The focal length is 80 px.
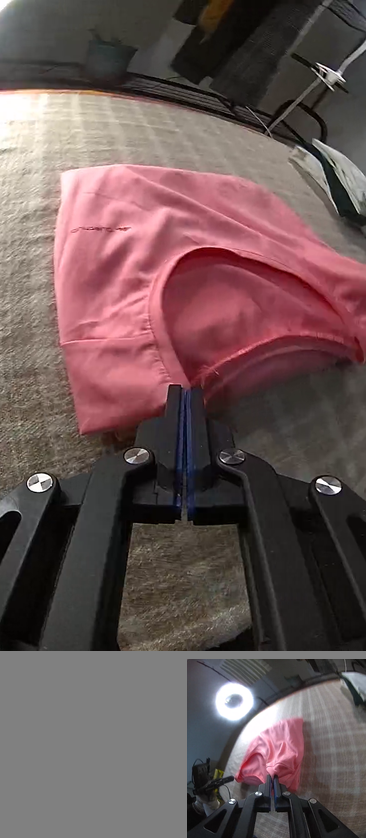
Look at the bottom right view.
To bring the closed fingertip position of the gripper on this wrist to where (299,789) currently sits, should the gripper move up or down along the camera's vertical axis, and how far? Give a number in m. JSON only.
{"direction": "down", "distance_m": 0.034}

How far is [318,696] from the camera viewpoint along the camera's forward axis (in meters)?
0.25

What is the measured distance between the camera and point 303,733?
0.704 ft

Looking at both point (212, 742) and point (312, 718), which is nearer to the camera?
point (312, 718)

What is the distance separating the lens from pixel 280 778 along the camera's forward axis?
13.1cm

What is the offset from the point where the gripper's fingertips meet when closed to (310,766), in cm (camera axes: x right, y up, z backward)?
(7.9, 1.0, -3.3)

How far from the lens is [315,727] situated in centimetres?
19.9

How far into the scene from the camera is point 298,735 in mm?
196

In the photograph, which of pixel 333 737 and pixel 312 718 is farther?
pixel 312 718

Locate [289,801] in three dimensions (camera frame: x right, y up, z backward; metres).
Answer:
(0.013, -0.049, -0.068)

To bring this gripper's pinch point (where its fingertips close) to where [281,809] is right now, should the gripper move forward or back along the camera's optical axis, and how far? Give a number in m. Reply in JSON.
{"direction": "back", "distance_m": 0.062}

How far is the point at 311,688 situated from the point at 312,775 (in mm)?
396

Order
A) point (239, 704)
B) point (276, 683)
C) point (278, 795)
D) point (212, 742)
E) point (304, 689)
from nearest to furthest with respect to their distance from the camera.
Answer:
point (278, 795) < point (304, 689) < point (239, 704) < point (276, 683) < point (212, 742)

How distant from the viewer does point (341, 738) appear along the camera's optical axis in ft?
0.46

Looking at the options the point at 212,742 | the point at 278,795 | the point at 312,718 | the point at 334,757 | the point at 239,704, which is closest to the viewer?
the point at 278,795

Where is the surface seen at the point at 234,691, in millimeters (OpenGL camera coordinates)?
(-298, 429, -467)

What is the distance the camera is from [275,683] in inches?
42.47

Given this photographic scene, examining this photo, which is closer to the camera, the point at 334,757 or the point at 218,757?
the point at 334,757

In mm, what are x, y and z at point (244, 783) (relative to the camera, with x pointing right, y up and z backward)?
(-117, -127, -273)

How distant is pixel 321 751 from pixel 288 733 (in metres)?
0.09

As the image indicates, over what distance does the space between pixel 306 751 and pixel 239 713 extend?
0.59m

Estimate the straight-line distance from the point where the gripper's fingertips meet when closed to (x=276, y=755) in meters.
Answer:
0.06

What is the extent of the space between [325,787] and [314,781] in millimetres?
26

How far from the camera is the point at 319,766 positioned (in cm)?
14.8

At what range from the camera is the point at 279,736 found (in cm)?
22.8

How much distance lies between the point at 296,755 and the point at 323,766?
0.06m

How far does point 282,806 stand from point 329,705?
0.911 ft
